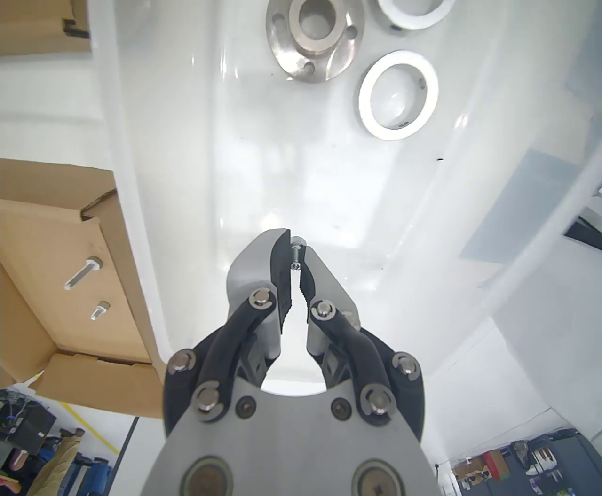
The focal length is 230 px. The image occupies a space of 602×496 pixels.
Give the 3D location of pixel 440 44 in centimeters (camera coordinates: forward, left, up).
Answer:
(12.9, -9.2, 12.9)

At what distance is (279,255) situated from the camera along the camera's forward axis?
0.394ft

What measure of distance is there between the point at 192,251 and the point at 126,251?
64 mm

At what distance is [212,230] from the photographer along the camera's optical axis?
207mm

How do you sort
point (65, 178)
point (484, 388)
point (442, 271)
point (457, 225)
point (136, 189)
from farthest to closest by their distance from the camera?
point (484, 388)
point (442, 271)
point (457, 225)
point (65, 178)
point (136, 189)

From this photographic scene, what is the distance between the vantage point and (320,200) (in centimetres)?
19.1

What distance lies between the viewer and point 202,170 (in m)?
0.176

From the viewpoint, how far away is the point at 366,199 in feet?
0.623

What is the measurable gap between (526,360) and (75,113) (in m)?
0.509

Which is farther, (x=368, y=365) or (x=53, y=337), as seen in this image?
(x=53, y=337)

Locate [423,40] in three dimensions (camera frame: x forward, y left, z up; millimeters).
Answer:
(128, -80, 131)

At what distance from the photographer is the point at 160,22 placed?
0.405ft

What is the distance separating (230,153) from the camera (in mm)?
169

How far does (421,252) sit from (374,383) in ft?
0.634

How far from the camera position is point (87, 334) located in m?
0.299

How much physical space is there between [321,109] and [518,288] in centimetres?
33.4

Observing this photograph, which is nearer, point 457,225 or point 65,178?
point 65,178

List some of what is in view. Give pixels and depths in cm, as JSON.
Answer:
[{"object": "white tray", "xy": [282, 179], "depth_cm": 18.1}, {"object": "short bolt", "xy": [100, 311], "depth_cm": 25.5}, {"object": "flange", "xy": [284, 45], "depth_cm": 12.8}, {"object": "long bolt", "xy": [83, 274], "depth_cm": 21.4}, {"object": "small screw", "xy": [297, 256], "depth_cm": 13.6}]
